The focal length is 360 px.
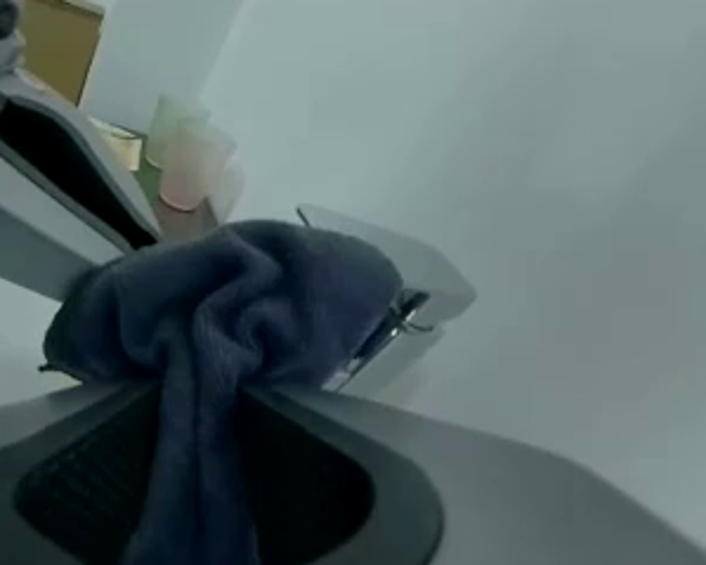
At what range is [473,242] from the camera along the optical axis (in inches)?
9.33

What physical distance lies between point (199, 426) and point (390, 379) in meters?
0.11

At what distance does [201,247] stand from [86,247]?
3.4 cm

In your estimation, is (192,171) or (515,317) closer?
(515,317)

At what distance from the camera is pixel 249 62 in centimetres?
42.6

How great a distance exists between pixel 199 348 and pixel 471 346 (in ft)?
0.59

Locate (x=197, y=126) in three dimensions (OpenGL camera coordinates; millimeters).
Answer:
(-161, 170, -337)

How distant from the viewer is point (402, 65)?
272 millimetres

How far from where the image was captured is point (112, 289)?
0.295 feet

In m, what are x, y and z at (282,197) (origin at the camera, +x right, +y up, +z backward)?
(-0.070, 0.087, -0.362)

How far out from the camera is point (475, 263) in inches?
9.25

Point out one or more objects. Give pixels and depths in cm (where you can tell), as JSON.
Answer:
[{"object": "cloth", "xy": [234, 306], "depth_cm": 10.1}, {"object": "faucet", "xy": [414, 277]}]

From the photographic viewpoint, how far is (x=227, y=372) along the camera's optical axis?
3.93 inches

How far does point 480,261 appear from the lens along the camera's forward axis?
23.3 cm

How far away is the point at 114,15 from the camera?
0.35m

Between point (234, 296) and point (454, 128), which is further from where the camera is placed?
point (454, 128)

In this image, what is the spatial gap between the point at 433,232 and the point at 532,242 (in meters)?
0.07
